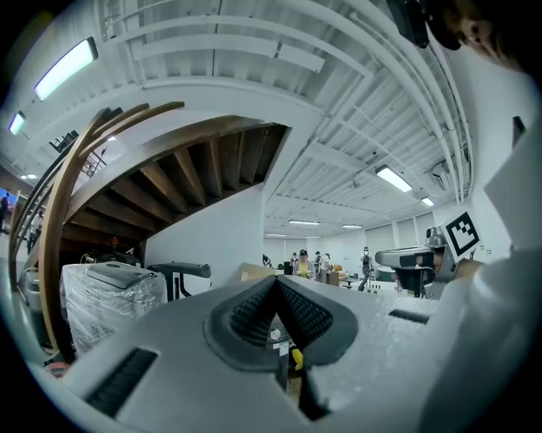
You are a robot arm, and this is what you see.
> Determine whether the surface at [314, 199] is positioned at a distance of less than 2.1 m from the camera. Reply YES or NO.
NO.
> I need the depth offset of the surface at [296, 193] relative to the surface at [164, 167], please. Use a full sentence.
Behind the surface at [164, 167], at a greater camera distance, sits the surface at [296, 193], by 2.01 m.
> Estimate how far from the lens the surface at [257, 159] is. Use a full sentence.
The camera is separated from the surface at [257, 159] by 1.49 m.
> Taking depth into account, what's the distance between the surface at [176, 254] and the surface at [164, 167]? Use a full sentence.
The surface at [164, 167] lies at a distance from the surface at [176, 254] of about 1.28 m.
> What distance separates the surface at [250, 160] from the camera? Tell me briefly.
The surface at [250, 160] sits 1.51 m from the camera.
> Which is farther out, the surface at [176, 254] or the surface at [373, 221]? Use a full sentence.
Between the surface at [176, 254] and the surface at [373, 221], the more distant from the lens is the surface at [373, 221].
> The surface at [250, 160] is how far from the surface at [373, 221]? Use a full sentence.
A straight line from the surface at [373, 221] to the surface at [250, 160] would be 5.78 m long.
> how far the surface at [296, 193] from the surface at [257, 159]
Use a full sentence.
The vector from the surface at [296, 193] to the surface at [257, 159] has a length of 1.55 m.
